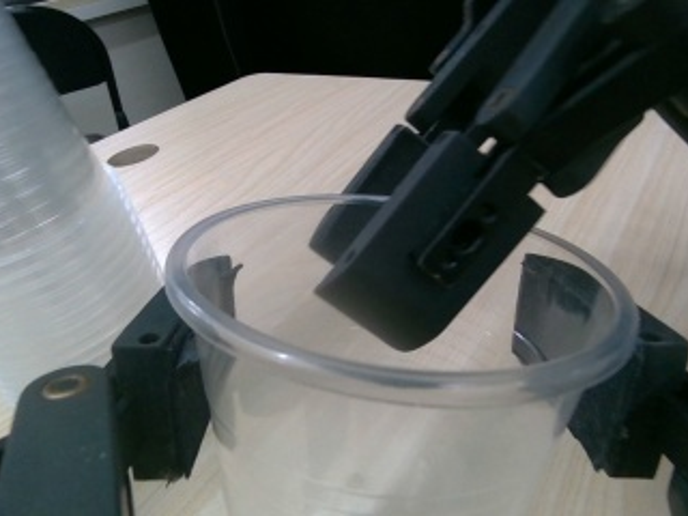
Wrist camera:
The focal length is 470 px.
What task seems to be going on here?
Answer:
Two robot grippers seem to be handling a clear plastic cup, perhaps passing it from one to the other.
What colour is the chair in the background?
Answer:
Black.
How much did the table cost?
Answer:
The photo can't show that.
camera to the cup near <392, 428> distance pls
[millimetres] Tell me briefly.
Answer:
It's roughly 59 millimeters from the lens.
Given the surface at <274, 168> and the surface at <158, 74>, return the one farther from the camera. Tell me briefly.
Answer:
The surface at <158, 74> is more distant.
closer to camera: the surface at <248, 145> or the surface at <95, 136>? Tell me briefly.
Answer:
The surface at <248, 145> is the nearer one.
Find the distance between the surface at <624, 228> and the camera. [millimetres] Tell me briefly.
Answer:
254 millimeters, roughly.
